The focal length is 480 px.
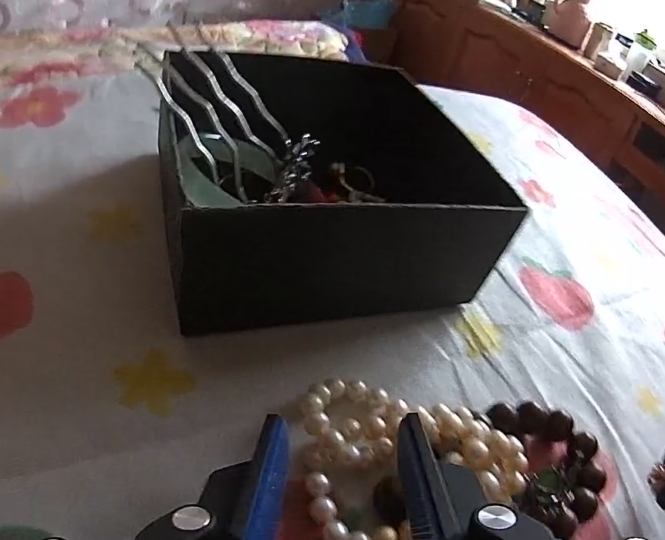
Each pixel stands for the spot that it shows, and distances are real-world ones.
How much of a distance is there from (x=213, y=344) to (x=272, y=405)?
0.101ft

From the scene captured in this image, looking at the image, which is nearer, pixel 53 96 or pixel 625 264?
pixel 53 96

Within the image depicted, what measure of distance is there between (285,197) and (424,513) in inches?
5.54

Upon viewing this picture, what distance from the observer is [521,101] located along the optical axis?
1388mm

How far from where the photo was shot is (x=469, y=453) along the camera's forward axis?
0.433 ft

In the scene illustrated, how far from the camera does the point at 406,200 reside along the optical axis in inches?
9.40

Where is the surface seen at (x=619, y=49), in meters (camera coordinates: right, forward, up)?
(0.972, 1.289, 0.784)

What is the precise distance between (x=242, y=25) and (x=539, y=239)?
49.00 inches

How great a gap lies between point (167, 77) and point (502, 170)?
0.243m

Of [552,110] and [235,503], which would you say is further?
[552,110]

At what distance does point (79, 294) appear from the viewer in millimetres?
160

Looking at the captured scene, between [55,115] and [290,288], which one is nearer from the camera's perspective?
[290,288]

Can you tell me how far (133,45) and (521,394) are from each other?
1189 millimetres

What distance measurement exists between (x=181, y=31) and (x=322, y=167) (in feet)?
3.738

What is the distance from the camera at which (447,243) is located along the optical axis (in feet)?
0.552

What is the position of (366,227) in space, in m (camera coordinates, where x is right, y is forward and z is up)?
(0.010, 0.148, 0.013)

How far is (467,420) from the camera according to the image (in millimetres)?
142

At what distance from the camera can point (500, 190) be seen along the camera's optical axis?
0.183 metres

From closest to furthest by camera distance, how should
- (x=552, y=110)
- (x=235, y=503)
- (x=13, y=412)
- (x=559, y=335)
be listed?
1. (x=235, y=503)
2. (x=13, y=412)
3. (x=559, y=335)
4. (x=552, y=110)

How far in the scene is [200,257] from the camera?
13.4cm

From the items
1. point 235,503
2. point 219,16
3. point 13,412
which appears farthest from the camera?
point 219,16

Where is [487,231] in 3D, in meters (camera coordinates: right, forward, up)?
(0.058, 0.171, 0.015)

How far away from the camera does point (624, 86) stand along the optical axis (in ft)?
3.899
